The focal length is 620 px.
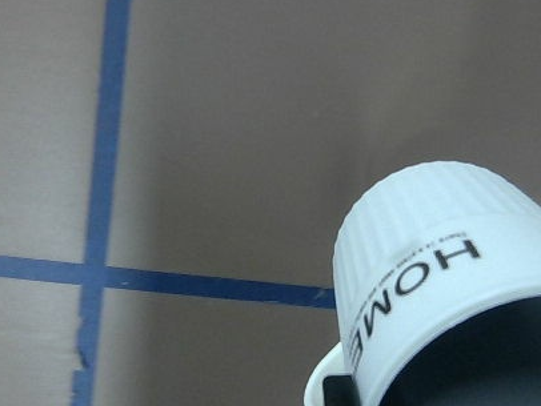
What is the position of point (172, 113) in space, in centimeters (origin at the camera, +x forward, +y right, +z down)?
(26.7, -4.2, -3.8)

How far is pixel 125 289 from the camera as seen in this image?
286 mm

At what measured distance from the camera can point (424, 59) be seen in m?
0.26

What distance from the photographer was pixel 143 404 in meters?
0.30

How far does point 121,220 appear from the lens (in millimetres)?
278

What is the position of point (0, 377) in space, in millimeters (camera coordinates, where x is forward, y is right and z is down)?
(296, -125, 81)

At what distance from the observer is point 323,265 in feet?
0.93

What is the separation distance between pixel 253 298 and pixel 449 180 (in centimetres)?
12.9

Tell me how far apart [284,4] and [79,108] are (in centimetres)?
9.7

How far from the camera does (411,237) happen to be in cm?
16.2

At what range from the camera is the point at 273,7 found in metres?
0.26

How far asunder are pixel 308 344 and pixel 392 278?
14.8 centimetres

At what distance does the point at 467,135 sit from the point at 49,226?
0.19 meters

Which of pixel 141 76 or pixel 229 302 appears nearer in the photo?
pixel 141 76

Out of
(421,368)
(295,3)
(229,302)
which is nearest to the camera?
(421,368)

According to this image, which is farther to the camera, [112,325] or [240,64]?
[112,325]

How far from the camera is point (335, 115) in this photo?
0.27m

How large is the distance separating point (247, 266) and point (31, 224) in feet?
0.32

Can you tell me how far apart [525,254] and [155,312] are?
0.19 m

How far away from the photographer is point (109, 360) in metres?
0.29

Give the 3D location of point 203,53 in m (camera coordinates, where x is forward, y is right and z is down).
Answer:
(0.261, -0.028, -0.063)

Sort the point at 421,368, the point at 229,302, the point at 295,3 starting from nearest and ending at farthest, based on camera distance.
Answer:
1. the point at 421,368
2. the point at 295,3
3. the point at 229,302

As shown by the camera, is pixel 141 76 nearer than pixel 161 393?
Yes
